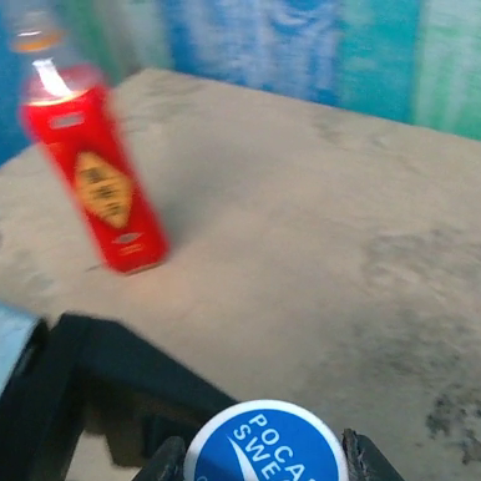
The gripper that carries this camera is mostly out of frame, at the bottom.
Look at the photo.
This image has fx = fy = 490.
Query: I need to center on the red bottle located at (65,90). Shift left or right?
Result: left
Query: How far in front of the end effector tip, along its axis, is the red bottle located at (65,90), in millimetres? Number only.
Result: 281
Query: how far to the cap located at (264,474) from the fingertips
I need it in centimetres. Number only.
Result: 1.7
